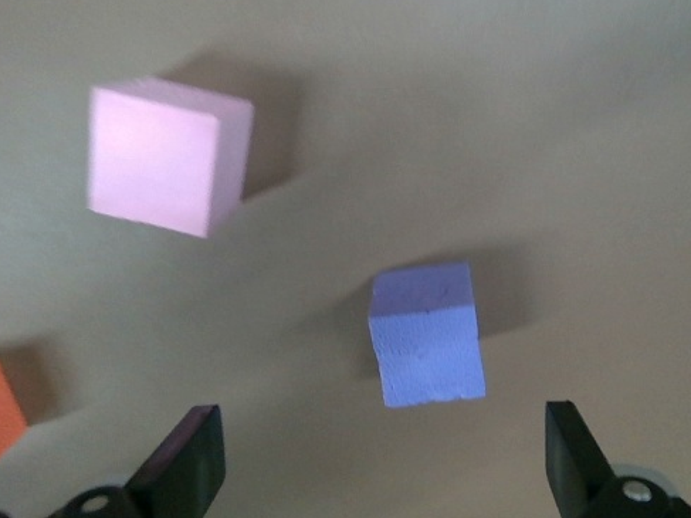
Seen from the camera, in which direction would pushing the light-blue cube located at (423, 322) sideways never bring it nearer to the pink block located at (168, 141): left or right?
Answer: right
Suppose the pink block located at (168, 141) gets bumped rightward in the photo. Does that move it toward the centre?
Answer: yes
